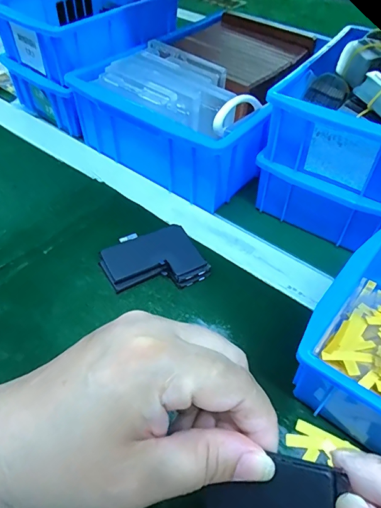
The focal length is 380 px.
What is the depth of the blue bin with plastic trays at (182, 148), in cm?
44.0
